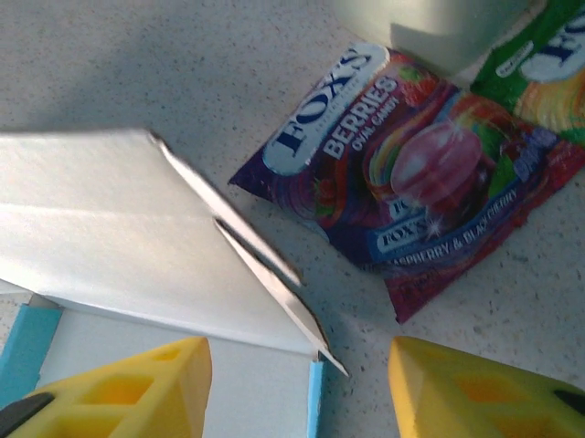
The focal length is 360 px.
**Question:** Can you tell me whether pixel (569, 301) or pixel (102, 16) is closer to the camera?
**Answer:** Pixel (569, 301)

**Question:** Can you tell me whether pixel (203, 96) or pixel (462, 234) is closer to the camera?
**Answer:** Pixel (462, 234)

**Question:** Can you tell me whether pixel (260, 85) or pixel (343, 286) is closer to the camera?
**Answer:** Pixel (343, 286)

